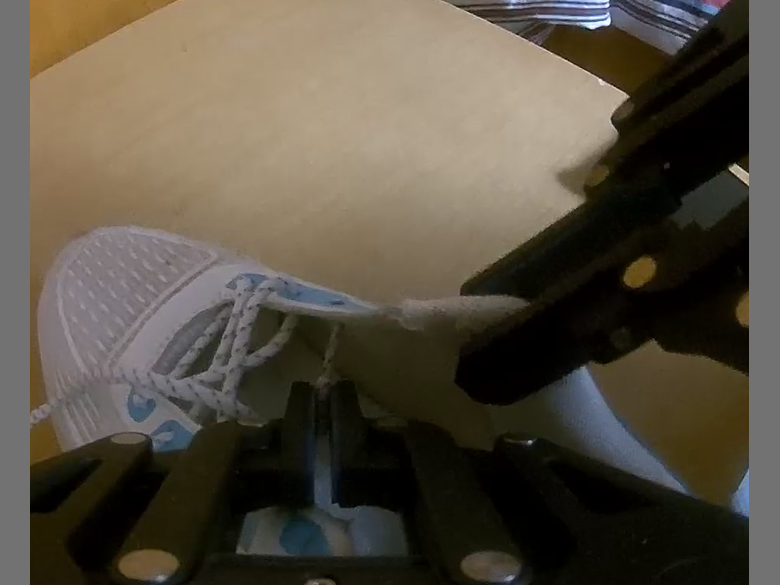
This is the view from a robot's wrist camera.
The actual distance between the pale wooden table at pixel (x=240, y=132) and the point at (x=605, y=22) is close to 16.5 inches.
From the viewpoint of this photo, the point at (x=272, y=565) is 2.5 inches away.
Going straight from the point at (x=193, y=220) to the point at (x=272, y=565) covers 9.8 inches.
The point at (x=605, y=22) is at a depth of 20.9 inches.
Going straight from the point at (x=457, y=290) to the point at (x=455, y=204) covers 2.0 inches.
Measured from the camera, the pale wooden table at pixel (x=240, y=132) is 12.7 inches away.
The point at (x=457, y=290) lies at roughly 10.5 inches from the camera.
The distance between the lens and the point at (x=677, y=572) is 2.3 inches.
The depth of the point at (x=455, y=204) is 11.6 inches.
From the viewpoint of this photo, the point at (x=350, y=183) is 11.9 inches away.
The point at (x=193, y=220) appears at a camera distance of 11.2 inches.
